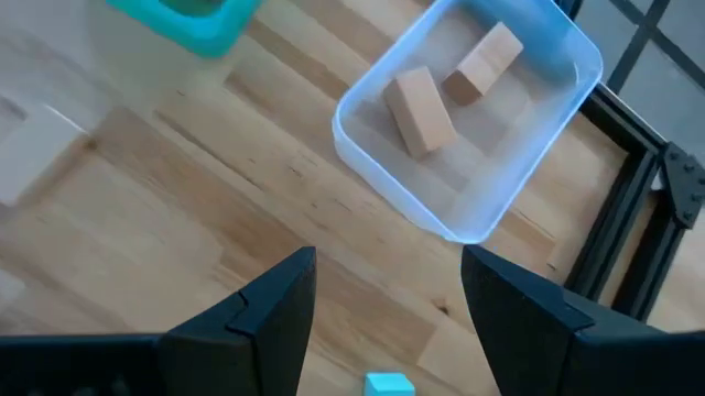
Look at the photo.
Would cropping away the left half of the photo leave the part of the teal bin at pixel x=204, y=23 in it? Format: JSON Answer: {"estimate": "no"}
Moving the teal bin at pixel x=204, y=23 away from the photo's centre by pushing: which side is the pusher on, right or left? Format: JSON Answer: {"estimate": "right"}
